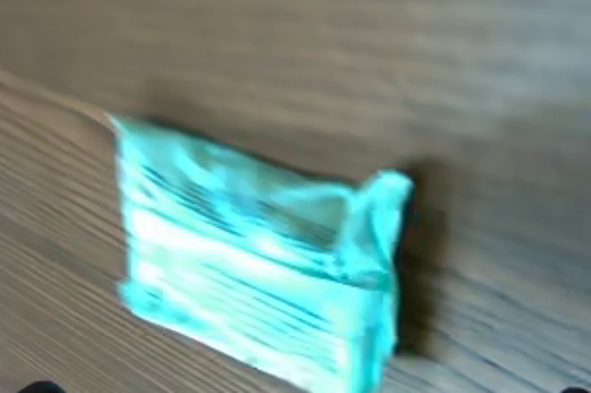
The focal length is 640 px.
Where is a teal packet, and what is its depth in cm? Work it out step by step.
Location: (262, 270)
Opposite edges: (240, 360), (277, 166)
Size in the image = √((277 - 240)² + (360 - 166)²) = 197 px
Real size ≈ 6.7 cm
Depth = focal length · real size / size in the image = 640 · 6.7 / 197 = 21.8 cm
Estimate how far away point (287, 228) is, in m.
0.198
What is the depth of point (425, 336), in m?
0.207
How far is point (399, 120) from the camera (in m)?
0.194
